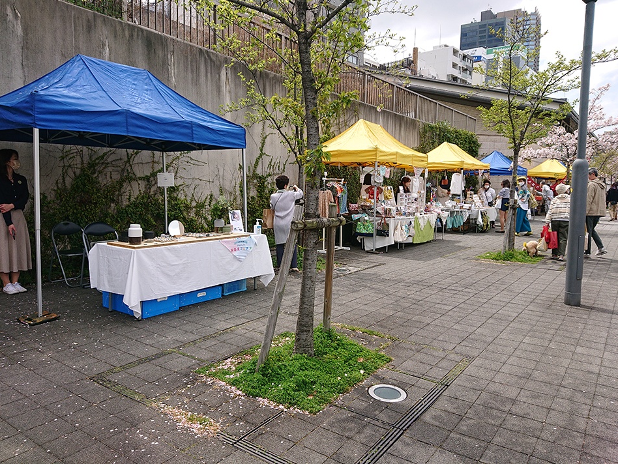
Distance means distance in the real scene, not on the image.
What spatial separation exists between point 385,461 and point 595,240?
10.4 meters

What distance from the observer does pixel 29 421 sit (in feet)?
10.2

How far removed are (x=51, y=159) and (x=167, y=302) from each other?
3361mm

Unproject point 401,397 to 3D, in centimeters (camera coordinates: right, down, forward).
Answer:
(74, 132, 356)

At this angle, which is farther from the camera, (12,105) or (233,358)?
(12,105)

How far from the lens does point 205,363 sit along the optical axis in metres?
4.14

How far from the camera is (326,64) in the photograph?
16.9ft

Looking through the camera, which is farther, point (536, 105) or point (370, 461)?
point (536, 105)

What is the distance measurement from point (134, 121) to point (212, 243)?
184 centimetres

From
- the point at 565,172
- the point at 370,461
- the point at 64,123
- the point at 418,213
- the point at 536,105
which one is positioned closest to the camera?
the point at 370,461

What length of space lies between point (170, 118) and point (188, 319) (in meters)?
2.72

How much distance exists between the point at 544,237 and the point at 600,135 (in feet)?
66.3

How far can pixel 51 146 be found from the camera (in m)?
7.07

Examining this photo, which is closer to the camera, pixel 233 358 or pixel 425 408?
pixel 425 408

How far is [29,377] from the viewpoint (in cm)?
377

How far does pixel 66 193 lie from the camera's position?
7.23 m

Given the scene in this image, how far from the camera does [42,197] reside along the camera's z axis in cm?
696

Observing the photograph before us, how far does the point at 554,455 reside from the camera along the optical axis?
9.26 feet

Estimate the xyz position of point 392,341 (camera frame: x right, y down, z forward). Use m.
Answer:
(0.90, 1.18, 4.81)

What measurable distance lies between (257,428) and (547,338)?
3.64 meters

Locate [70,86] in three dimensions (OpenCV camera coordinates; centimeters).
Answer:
(-297, -182, 556)

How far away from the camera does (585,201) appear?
20.2ft

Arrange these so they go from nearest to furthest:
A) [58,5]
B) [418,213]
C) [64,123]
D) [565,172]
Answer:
1. [64,123]
2. [58,5]
3. [418,213]
4. [565,172]
